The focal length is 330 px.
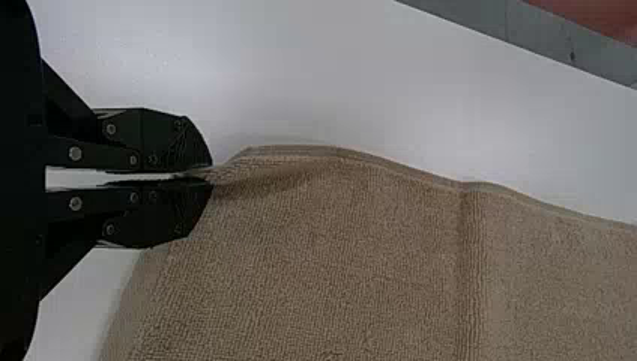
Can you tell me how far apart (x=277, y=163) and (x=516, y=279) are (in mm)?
183

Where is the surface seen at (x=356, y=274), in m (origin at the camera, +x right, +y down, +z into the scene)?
(0.024, 0.059, 0.202)

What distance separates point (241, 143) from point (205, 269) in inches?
3.07

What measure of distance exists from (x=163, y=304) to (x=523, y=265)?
0.236m

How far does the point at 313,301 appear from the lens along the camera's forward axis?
19.0 cm

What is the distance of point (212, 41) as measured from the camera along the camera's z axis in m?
0.221

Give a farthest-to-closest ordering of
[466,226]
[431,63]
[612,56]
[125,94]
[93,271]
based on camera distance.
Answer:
[612,56] → [431,63] → [466,226] → [125,94] → [93,271]

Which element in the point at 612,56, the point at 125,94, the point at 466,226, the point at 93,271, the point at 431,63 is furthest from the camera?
the point at 612,56

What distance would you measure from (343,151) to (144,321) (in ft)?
0.490

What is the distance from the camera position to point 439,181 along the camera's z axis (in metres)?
0.233

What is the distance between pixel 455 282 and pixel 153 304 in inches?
7.10

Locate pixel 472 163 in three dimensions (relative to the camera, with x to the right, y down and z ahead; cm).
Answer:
(11.6, -1.2, 24.4)

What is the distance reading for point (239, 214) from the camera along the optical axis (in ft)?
0.644

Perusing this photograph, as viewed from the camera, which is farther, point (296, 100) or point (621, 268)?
point (621, 268)

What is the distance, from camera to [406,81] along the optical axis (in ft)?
0.825

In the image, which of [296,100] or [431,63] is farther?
[431,63]

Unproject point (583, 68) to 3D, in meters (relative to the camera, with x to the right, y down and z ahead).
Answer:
(1.341, -0.560, 1.630)

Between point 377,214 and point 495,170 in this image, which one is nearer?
point 377,214

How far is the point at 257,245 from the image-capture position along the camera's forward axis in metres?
0.193

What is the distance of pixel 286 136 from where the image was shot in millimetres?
213

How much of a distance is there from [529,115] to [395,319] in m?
0.207

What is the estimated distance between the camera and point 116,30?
207mm

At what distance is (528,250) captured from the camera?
23.6cm
